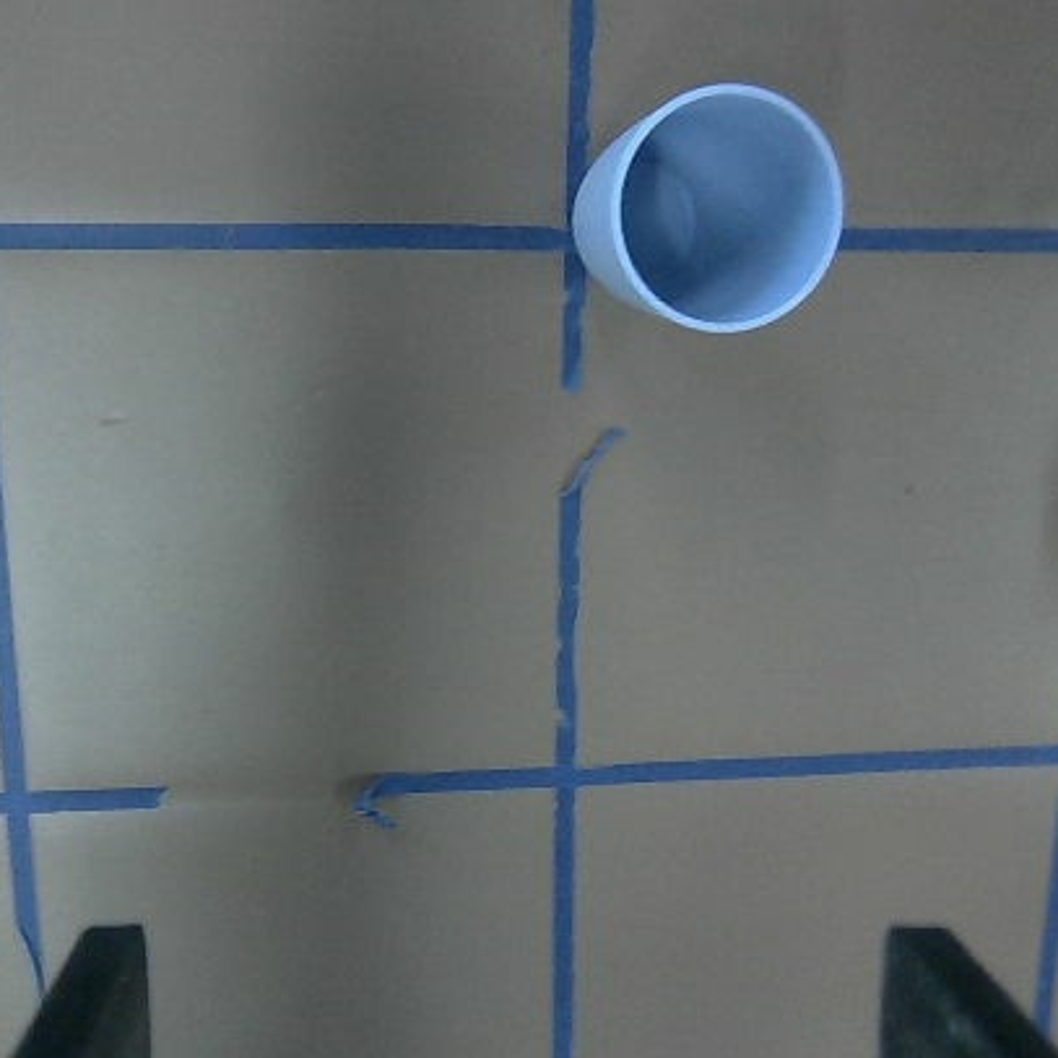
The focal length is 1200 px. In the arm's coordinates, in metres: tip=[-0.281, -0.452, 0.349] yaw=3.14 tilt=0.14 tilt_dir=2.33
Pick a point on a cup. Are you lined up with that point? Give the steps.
Cup: at (708, 214)
Where the gripper would land: (361, 491)
Gap right in the picture ≈ 0.142 m
Gap up in the picture ≈ 0.111 m
Picture right, in the arm's axes = (cos(yaw), sin(yaw)) = (cos(3.14), sin(3.14)) = (-1.000, 0.002)
Picture up, in the arm's axes = (-sin(yaw), cos(yaw)) = (-0.002, -1.000)
Move = gap right × picture right + gap up × picture up = 0.142 × (-1.000, 0.002) + 0.111 × (-0.002, -1.000) = (-0.142, -0.111) m
New position = tip + move = (-0.281, -0.452) + (-0.142, -0.111) = (-0.423, -0.563) m
Length of the move = √((-0.142)² + (-0.111)²) = 0.180 m
Lined up (within 0.02 m)? 0.180 ≥ 0.02, so no
